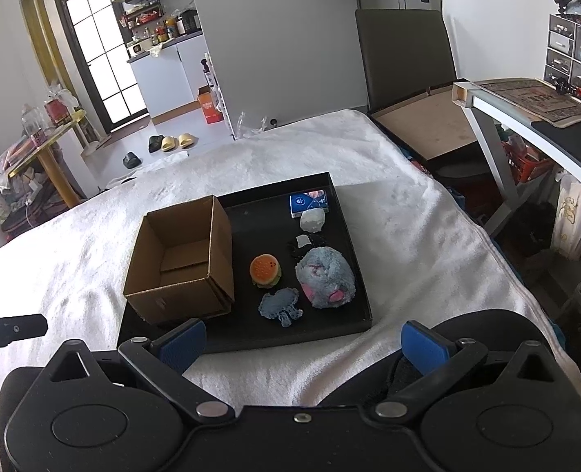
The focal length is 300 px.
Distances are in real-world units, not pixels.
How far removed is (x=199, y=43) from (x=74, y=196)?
5.928ft

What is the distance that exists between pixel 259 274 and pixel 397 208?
27.3 centimetres

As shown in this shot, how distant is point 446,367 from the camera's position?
0.224 feet

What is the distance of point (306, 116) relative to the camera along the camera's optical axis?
5.853ft

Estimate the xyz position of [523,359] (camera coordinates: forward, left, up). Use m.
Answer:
(0.061, -0.064, -0.034)

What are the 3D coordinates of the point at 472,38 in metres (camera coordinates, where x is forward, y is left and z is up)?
(0.730, -0.604, 0.682)

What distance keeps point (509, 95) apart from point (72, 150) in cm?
220.6

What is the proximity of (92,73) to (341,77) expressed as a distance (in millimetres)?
2669

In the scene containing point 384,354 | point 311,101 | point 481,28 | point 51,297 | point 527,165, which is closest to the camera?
point 384,354

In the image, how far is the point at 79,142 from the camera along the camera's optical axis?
8.170ft

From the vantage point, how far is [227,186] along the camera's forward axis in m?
0.727

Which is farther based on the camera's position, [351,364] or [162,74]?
[162,74]

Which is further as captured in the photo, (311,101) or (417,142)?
(311,101)

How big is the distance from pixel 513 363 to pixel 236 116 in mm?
1812

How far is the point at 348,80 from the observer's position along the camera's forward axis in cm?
168.1

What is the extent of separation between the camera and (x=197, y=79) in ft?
7.936

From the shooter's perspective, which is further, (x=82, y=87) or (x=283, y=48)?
(x=82, y=87)

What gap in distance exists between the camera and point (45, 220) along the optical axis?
1.247 m

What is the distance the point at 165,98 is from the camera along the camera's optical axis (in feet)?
8.205

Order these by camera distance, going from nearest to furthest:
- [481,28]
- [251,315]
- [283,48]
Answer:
1. [251,315]
2. [481,28]
3. [283,48]

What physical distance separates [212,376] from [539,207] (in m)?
0.938

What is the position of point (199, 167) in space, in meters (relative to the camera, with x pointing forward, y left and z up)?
(0.830, 0.262, 0.198)

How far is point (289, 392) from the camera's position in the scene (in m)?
0.358
